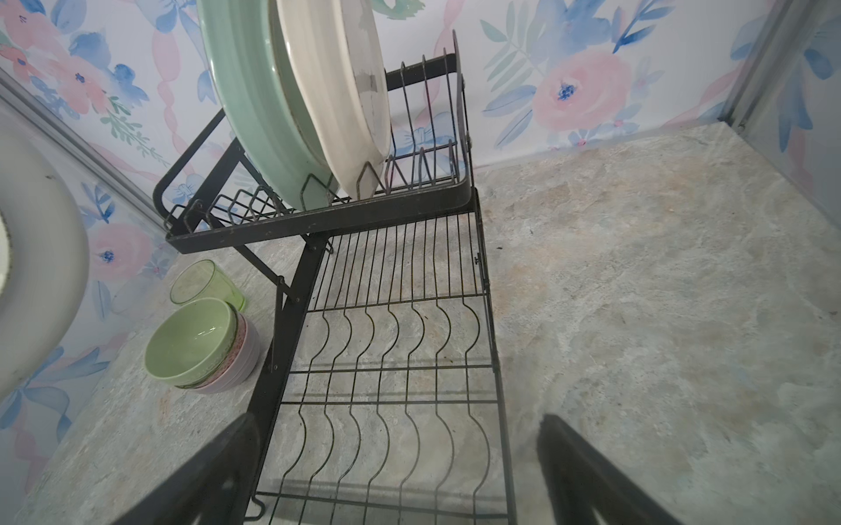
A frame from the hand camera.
Swinging the camera to the right, is the pale green plate near (258, 92) lost from view later or earlier than the middle of the current shot? earlier
Someone sees this photo directly on a screen. Which half, left or right, should they look at to find the pink-patterned bowl near (241, 362)? left
